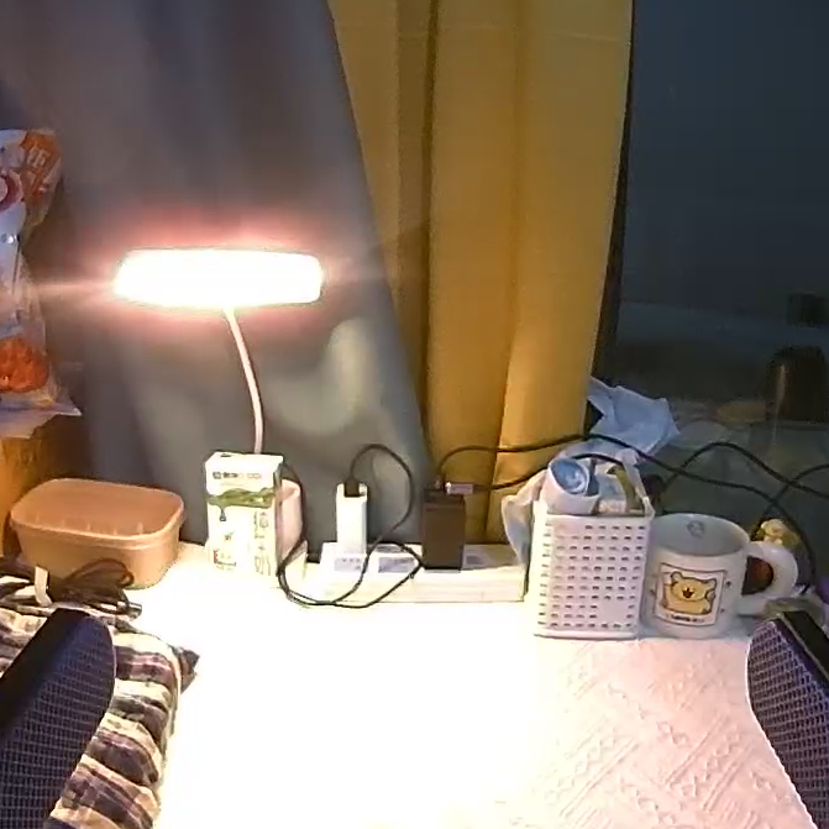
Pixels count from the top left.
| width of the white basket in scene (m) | 0.097 |
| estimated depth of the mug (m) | 0.603 |
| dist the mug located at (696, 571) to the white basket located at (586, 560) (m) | 0.097 |
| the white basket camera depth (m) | 0.605 |
